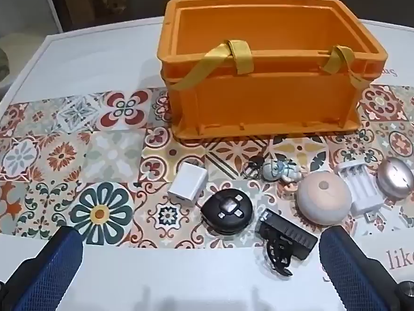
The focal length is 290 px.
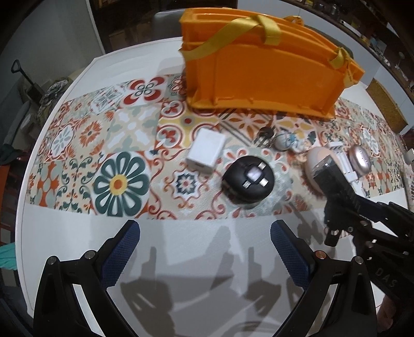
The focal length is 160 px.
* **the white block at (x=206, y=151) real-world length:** 5.3 cm
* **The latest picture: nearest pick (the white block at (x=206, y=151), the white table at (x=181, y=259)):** The white table
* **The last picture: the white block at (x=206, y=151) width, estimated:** 3.7 cm
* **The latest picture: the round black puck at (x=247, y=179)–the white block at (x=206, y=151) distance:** 5.7 cm
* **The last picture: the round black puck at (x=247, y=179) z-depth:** 16.6 cm
